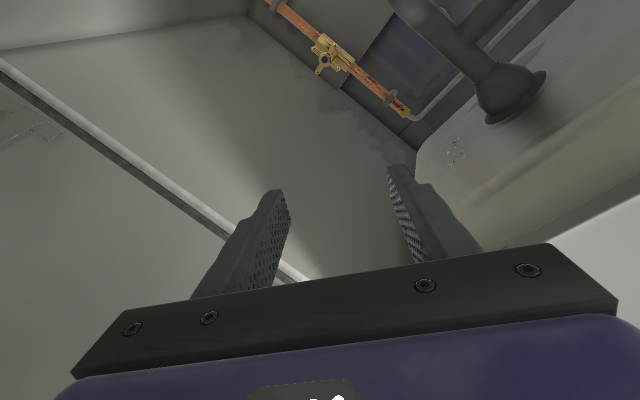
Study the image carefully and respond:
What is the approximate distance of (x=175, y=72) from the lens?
458 millimetres

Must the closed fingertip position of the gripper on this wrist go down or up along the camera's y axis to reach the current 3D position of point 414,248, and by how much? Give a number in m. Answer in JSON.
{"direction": "down", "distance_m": 0.021}

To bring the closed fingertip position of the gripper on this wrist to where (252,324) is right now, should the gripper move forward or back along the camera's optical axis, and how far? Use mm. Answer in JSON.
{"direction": "back", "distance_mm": 118}

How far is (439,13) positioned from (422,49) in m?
0.312

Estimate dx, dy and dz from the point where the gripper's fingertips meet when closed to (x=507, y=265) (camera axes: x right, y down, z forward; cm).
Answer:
(3.0, 1.7, -12.0)

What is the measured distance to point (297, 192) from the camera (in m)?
0.449

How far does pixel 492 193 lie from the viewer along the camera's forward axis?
0.363m

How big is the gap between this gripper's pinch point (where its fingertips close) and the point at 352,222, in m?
0.299

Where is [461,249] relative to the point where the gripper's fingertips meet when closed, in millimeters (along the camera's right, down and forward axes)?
(32, 17, -95)

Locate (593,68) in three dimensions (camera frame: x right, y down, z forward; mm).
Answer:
(301, -145, 335)

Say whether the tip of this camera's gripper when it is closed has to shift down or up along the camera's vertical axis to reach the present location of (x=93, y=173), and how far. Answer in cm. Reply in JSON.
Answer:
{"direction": "up", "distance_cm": 2.3}

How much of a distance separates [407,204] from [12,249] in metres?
0.315

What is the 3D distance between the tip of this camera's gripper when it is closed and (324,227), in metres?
0.254

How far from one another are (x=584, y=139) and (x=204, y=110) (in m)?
0.458

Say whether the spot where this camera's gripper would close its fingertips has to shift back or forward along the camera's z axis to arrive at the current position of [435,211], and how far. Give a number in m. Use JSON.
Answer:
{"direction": "back", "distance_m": 0.071}

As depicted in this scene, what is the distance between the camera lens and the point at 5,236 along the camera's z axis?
0.251 meters

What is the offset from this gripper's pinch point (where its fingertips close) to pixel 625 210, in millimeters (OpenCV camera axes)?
(190, 10, 14)

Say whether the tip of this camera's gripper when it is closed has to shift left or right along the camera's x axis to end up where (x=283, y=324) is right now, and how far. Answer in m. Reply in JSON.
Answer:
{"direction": "left", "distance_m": 0.018}

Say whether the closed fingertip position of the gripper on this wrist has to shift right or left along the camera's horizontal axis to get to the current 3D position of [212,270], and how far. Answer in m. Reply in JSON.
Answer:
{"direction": "left", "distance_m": 0.050}

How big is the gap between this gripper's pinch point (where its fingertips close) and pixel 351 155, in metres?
0.436
